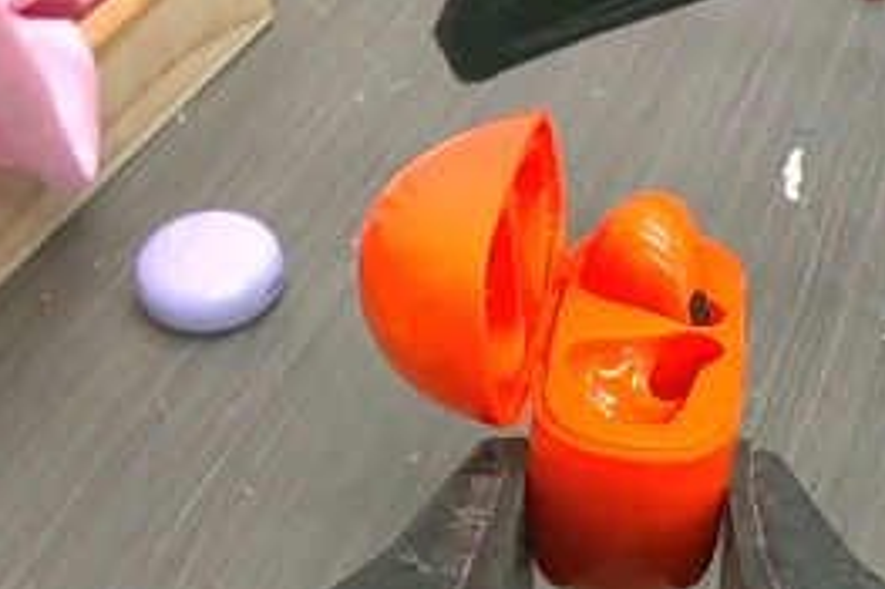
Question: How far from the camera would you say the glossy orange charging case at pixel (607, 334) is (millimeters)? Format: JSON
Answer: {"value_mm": 137}

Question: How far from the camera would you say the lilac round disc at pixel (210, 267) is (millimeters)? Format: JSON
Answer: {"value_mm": 438}

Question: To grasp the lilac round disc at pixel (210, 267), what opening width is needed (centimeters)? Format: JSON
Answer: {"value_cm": 4.7}

